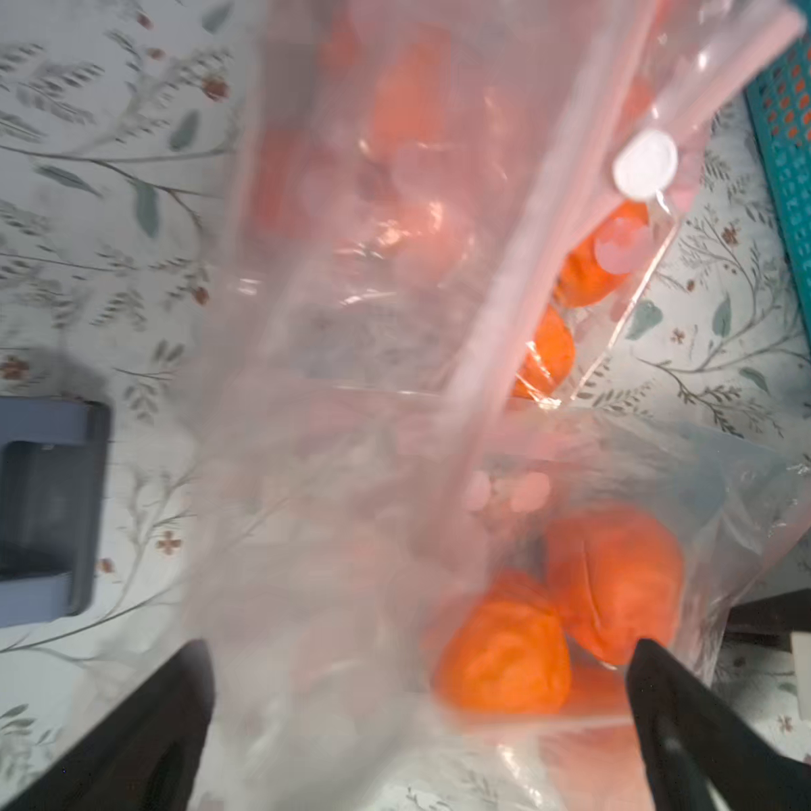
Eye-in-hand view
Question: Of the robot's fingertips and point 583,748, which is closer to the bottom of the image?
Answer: Point 583,748 is nearer the bottom of the image than the robot's fingertips.

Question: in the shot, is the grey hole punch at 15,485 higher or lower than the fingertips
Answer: In the shot, the grey hole punch at 15,485 appears higher than the fingertips.

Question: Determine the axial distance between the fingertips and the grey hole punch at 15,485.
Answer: Looks like 12.4 cm.

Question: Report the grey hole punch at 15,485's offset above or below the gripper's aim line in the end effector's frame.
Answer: Shift 4.8 cm down.

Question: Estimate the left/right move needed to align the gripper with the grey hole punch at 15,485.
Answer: From here, 20.2 cm to the left.

